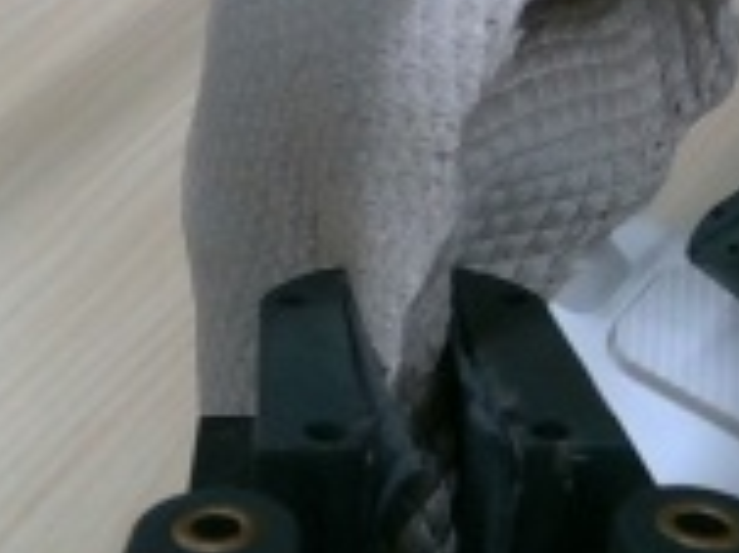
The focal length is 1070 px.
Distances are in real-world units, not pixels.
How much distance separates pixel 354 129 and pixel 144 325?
0.768ft

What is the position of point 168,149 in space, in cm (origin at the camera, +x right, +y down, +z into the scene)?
(-7.3, -4.6, 38.2)

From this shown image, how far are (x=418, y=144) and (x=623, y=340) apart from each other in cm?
18.4

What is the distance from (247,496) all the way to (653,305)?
22.3cm

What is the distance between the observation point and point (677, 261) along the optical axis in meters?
0.290

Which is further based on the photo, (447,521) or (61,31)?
(61,31)

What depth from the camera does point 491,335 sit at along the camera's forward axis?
0.094 metres

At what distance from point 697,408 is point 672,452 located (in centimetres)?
1.3

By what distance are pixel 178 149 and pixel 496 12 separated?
293 millimetres

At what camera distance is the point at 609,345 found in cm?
27.6

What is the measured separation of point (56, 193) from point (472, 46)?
0.302 metres

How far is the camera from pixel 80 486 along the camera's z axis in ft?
0.975

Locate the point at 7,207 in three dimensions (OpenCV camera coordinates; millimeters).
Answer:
(-131, -25, 377)

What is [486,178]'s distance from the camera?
11.6 centimetres

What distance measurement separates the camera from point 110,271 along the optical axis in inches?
13.71

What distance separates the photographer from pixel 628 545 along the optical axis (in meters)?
0.069

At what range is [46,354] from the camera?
0.330 m

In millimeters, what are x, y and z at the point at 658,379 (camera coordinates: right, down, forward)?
(71, 25, 267)

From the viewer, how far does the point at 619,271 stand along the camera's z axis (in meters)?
0.289

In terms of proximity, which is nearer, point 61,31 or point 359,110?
point 359,110
